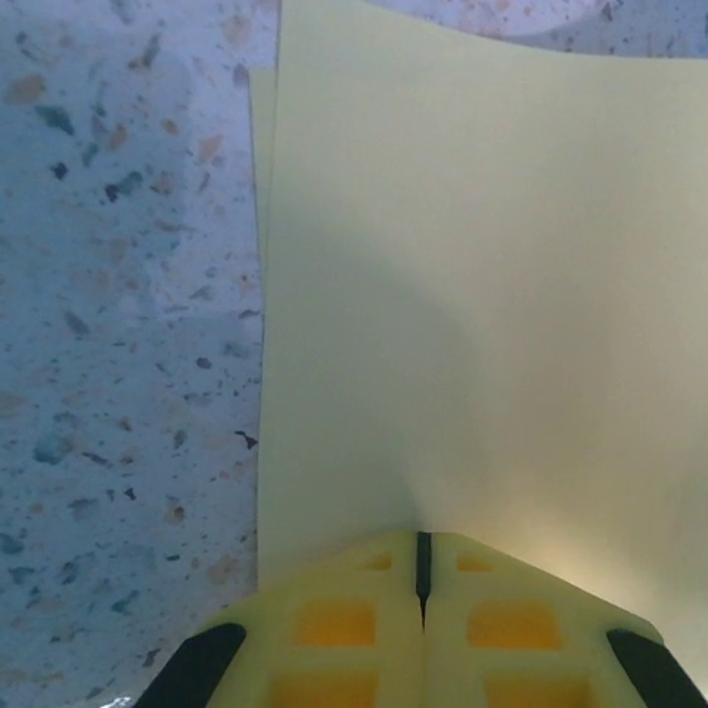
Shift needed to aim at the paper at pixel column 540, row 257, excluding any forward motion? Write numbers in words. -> right by one inch and up by two inches
